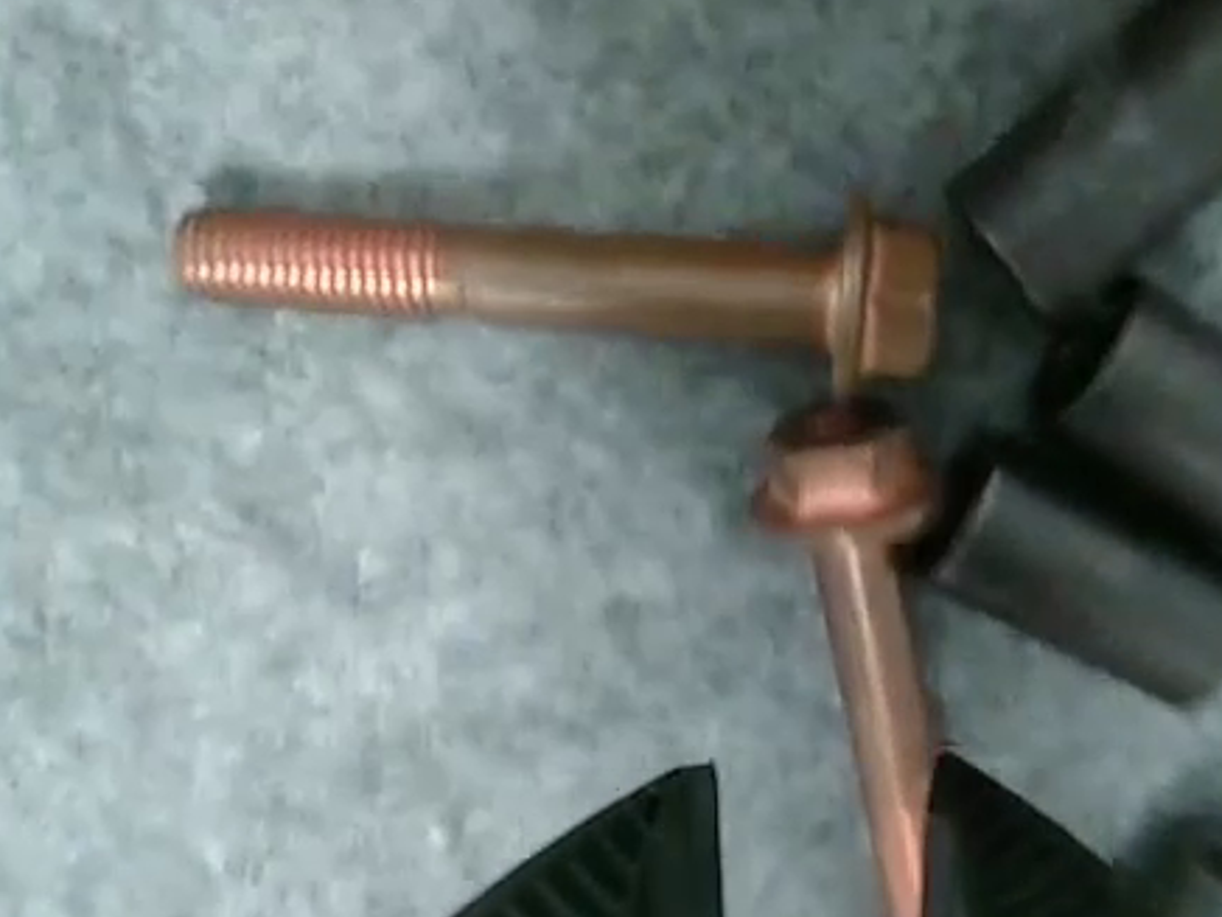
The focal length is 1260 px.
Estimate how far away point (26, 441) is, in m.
0.138
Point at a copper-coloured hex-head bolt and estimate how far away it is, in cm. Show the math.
Position in the image: (859, 301)
Endpoints: (265, 303), (935, 294)
Span in pixels = √((935 − 265)² + (303 − 294)²) = 670 px
Real span ≈ 6.7 cm
Distance = focal length × real span / span in pixels = 1260 × 6.7 / 670 = 12.6 cm
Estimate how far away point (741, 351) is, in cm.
13.6
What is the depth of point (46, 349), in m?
0.135
